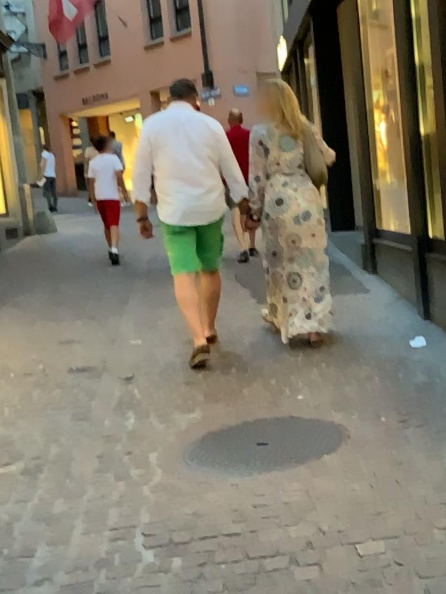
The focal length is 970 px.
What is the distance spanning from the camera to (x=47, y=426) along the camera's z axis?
4.79 meters

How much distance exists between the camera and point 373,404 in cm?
454

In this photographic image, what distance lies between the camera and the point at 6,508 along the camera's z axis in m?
3.74

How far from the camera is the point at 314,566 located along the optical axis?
9.67 ft

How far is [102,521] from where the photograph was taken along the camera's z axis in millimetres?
3526

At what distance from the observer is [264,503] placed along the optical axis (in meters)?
3.52
